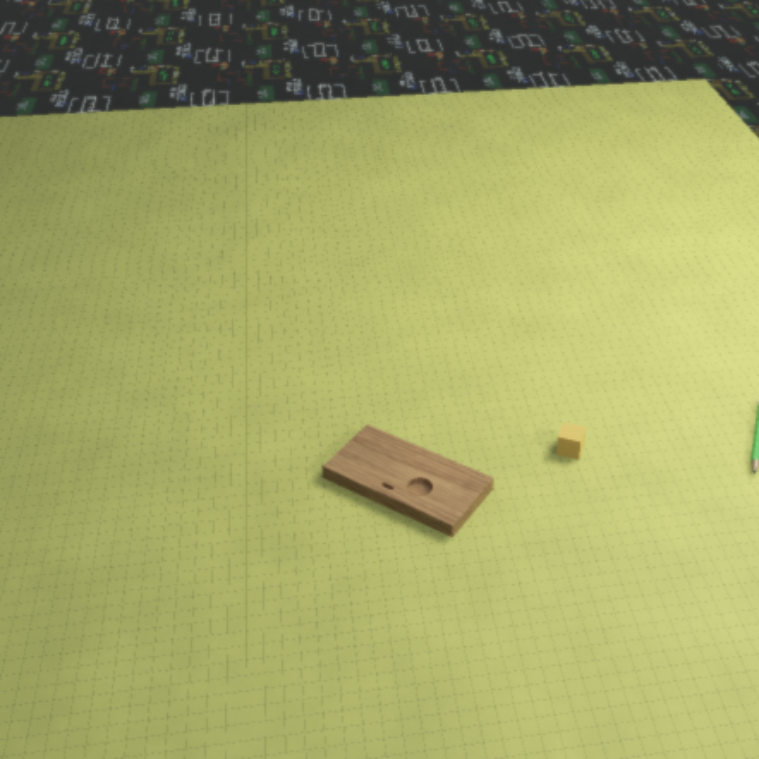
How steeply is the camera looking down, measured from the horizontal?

38 deg

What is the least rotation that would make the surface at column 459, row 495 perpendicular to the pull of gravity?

0 deg

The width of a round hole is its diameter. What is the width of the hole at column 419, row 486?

2 centimetres

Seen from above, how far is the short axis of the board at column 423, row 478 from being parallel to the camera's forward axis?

35 deg

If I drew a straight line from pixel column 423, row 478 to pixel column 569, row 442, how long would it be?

12 centimetres

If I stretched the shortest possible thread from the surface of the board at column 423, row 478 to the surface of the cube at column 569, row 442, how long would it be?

7 centimetres

